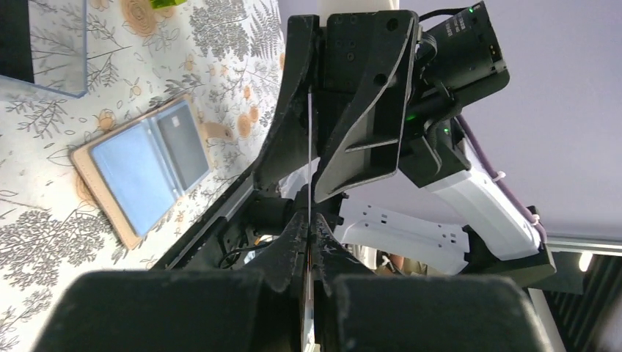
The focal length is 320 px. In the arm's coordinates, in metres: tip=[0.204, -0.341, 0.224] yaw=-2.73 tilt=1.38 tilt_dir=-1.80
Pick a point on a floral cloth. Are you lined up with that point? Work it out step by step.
Floral cloth: at (202, 48)
Going straight down, the gripper lands at: (11, 208)
Error right in the image ≈ 0.193 m
Error up in the image ≈ 0.195 m
Image right, in the arm's axes = (cos(yaw), sin(yaw)) = (cos(-2.73), sin(-2.73)) = (-0.916, -0.400)
Image up, in the arm's axes = (-sin(yaw), cos(yaw)) = (0.400, -0.916)
Move = error right · image right + error up · image up = 0.193 · (-0.916, -0.400) + 0.195 · (0.400, -0.916) = (-0.099, -0.256) m
New position = tip + move = (0.204, -0.341) + (-0.099, -0.256) = (0.105, -0.597) m
Length of the move = √((-0.099)² + (-0.256)²) = 0.274 m
Lined up (within 0.02 m)? 0.274 ≥ 0.02, so no
